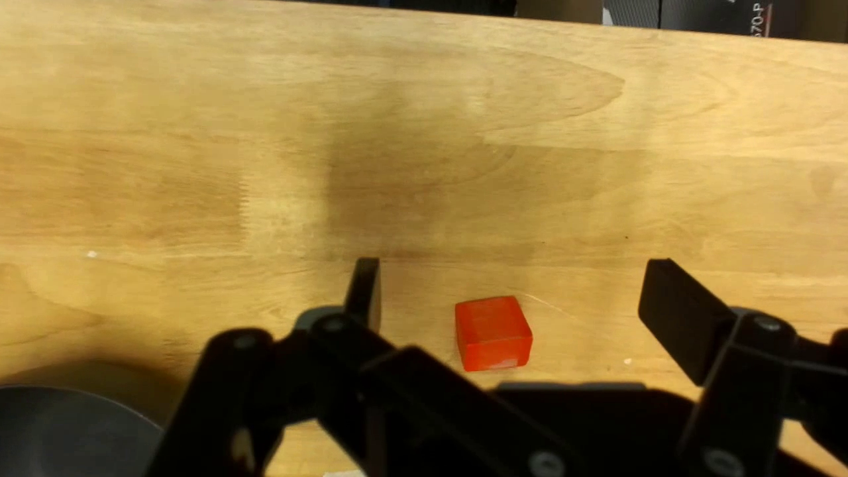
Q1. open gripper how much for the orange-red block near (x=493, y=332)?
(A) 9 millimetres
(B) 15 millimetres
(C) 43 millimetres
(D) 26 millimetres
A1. C

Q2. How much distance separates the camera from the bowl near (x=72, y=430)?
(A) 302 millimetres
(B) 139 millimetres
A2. A

